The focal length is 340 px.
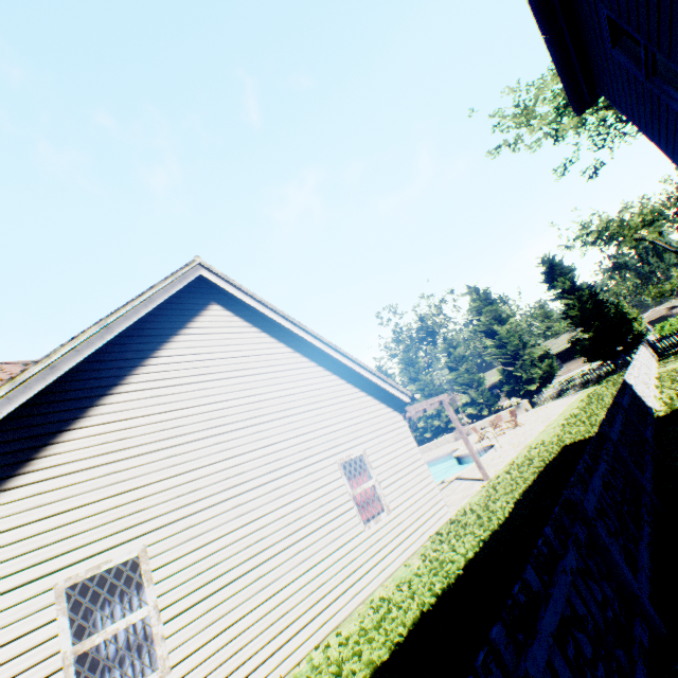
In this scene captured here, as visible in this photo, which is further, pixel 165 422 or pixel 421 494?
pixel 421 494

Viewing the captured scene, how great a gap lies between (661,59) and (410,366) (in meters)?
36.6

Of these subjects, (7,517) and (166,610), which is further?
(166,610)

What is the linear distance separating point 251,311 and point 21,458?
507 centimetres

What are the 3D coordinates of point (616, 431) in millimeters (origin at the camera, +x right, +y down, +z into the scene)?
(4715, 1578, 5770)

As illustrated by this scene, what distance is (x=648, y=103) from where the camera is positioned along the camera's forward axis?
5148mm

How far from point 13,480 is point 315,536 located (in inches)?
188

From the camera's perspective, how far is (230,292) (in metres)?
8.00

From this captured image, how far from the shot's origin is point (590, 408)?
16.2m

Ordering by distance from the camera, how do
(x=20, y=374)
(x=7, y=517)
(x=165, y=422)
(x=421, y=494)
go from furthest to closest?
1. (x=421, y=494)
2. (x=165, y=422)
3. (x=20, y=374)
4. (x=7, y=517)

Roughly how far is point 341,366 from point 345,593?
517 cm

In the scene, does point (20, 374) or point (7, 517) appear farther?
point (20, 374)

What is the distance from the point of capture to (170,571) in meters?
4.93

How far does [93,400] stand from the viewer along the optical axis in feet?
17.9

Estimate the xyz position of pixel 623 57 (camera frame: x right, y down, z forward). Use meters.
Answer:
(4.04, -4.00, 4.82)

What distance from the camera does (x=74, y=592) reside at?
4.48 metres

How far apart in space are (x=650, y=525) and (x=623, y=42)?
22.1 feet

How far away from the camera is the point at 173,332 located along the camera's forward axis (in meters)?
6.97

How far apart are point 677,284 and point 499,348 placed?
4995cm

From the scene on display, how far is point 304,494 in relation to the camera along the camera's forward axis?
6.89 metres

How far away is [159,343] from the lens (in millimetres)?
6656

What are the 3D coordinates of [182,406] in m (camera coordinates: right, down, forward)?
(-2.90, 1.25, 6.30)

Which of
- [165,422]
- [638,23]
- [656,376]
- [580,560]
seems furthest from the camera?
[656,376]
